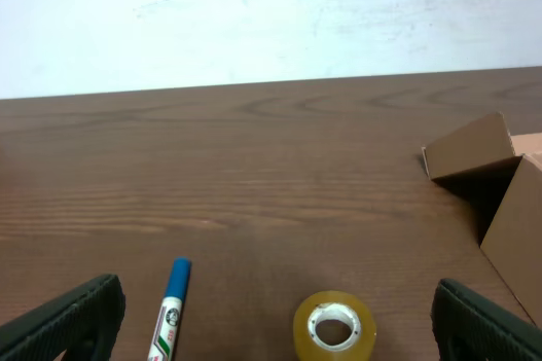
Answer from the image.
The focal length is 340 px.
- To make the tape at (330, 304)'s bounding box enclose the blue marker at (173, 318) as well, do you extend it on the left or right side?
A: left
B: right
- A
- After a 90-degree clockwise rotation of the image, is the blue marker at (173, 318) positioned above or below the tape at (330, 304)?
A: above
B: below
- A
